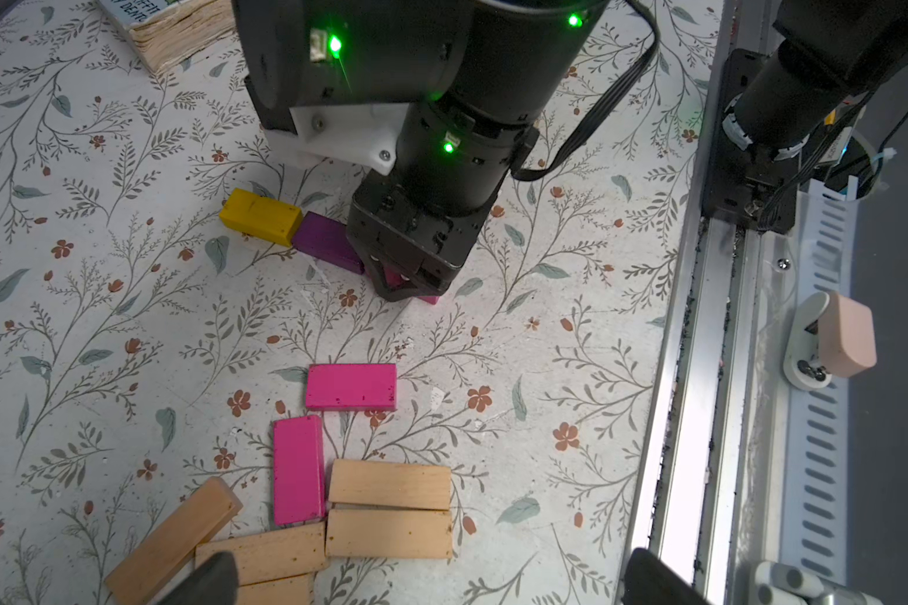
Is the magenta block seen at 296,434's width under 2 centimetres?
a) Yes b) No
b
